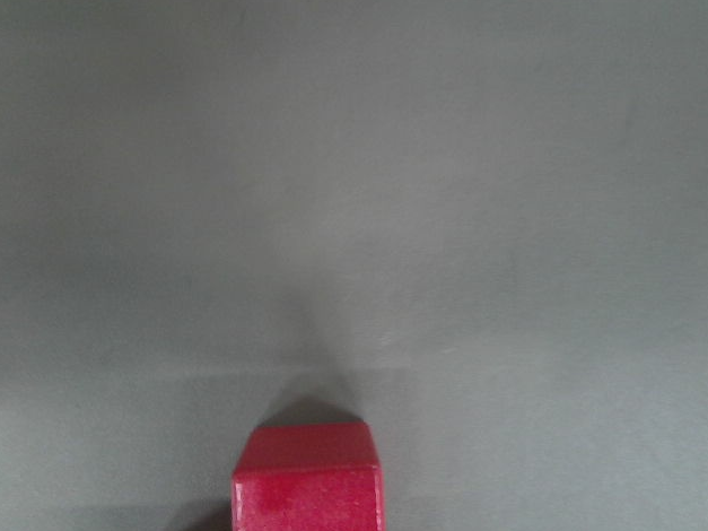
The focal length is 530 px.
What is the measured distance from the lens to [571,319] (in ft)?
0.750

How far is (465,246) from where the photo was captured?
0.226m

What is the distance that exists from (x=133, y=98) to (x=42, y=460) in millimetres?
153

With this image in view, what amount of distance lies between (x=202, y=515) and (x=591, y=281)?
0.193m

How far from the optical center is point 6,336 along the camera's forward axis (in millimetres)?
213

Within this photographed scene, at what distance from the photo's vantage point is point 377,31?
224 mm

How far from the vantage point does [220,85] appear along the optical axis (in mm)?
220

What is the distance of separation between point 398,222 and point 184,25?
0.397 feet

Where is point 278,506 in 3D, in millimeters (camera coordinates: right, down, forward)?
(-23, 73, 158)

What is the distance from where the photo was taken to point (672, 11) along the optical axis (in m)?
0.233

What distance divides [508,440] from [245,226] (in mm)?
145

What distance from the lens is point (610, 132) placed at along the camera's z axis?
9.07 inches

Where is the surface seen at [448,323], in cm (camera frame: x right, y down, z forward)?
(4.1, 2.5, 22.5)

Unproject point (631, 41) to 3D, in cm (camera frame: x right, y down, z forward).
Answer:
(12.3, -9.9, 23.1)

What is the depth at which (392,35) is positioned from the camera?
8.85 inches

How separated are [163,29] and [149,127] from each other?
1.61 inches

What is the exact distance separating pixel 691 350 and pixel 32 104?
0.301m

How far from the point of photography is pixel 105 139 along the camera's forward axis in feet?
0.712
